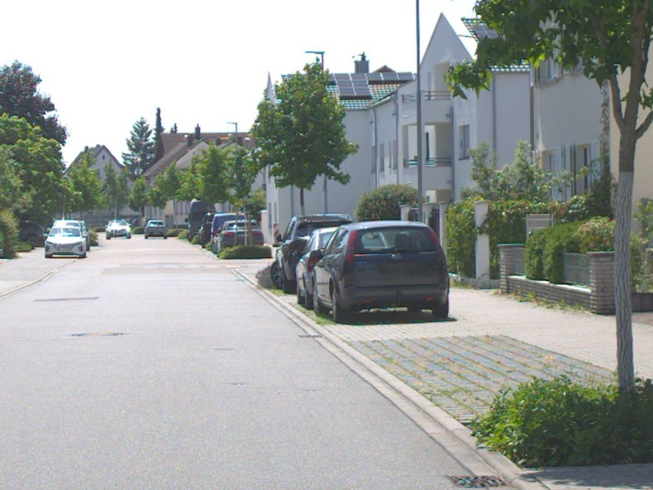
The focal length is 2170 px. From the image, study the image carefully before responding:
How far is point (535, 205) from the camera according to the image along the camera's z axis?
45.8 meters

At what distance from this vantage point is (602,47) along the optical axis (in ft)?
50.9

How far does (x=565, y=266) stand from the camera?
36682 mm

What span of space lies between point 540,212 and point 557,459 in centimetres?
3252

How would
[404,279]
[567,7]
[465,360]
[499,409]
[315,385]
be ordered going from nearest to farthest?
[567,7] → [499,409] → [315,385] → [465,360] → [404,279]

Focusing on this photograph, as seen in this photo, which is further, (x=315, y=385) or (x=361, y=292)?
(x=361, y=292)

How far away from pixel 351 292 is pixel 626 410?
19414mm

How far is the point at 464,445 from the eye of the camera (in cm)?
1448

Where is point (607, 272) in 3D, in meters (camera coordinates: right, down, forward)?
(4.32, 0.43, 33.56)

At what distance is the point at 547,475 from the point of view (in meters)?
12.6

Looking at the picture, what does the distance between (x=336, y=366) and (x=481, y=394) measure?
4472 millimetres

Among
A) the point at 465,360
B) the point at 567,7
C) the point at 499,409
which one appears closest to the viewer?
the point at 567,7

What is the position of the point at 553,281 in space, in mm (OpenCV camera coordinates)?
(3990, 633, 38305)

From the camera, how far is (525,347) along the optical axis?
23764mm

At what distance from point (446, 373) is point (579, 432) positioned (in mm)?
7011

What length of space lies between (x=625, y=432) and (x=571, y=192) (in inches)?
1367

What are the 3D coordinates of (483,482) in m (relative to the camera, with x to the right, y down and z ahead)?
(0.90, 1.35, 12.48)

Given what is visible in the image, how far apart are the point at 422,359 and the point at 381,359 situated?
2.35ft

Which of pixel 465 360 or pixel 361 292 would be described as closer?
pixel 465 360

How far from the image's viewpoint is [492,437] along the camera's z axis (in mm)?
14687

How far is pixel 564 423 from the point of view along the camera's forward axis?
44.6 feet

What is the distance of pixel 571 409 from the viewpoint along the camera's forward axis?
1362 centimetres
